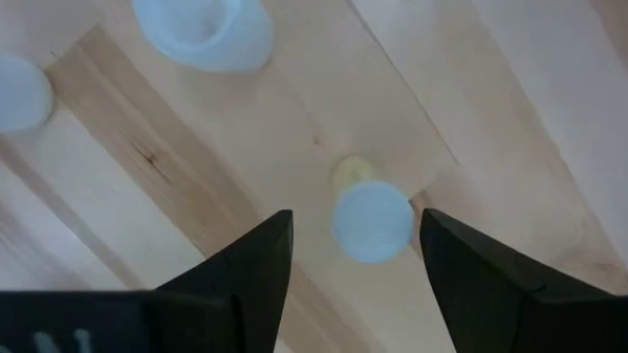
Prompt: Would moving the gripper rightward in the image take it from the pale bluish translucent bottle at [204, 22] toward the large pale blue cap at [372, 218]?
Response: yes

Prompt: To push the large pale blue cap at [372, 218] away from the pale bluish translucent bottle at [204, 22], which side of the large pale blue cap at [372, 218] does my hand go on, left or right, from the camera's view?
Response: left

